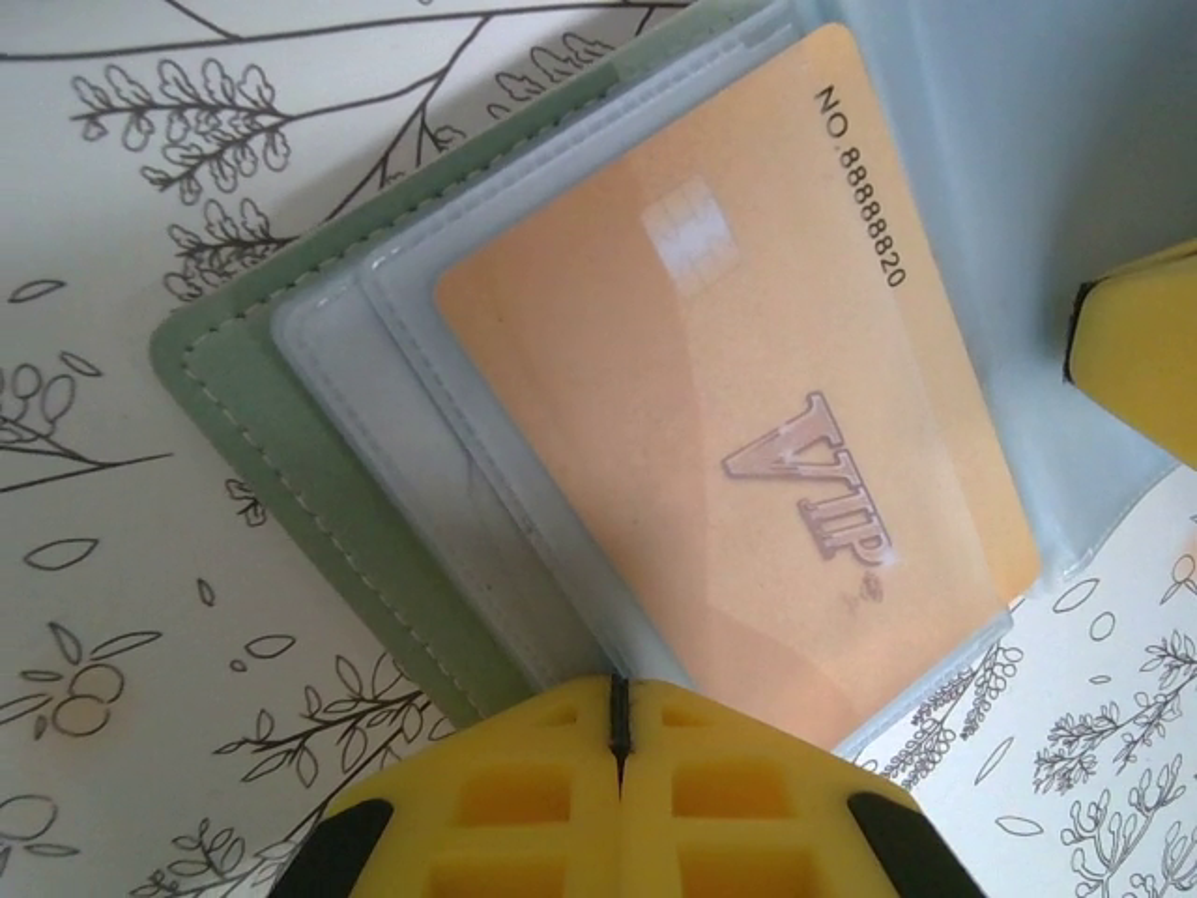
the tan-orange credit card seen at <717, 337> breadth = 2.1 in
